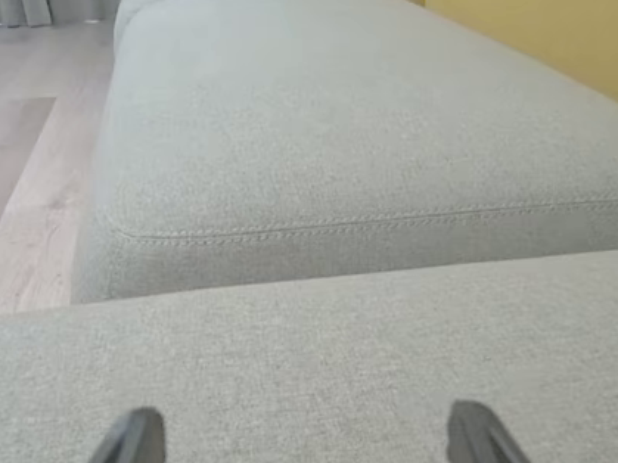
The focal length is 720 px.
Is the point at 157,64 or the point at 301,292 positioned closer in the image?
the point at 301,292

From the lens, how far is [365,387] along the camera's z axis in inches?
10.90

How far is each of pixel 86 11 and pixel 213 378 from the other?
357.3cm

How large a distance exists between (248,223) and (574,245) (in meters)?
0.25

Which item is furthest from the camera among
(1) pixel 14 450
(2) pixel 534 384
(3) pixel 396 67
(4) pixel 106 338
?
(3) pixel 396 67

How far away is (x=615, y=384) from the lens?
0.890 ft

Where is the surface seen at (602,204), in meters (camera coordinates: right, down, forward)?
(0.231, -0.021, 0.582)

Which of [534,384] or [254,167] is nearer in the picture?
[534,384]

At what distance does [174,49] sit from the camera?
0.99 m

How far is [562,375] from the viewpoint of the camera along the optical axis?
27.9cm

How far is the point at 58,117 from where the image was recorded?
82.65 inches

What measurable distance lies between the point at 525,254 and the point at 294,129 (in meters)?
0.23

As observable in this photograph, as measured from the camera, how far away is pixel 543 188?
22.98 inches

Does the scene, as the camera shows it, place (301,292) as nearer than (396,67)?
Yes

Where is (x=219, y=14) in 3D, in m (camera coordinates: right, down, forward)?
(-0.146, -0.346, 1.241)

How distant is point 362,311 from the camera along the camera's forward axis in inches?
13.61

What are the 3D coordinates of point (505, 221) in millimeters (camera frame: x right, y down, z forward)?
(150, -6, 565)

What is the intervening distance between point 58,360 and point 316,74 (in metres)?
0.56

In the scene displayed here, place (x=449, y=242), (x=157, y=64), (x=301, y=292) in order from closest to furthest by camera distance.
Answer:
(x=301, y=292), (x=449, y=242), (x=157, y=64)

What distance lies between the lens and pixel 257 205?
0.56 metres

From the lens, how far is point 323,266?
541 millimetres

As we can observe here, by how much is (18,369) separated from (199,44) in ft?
2.51
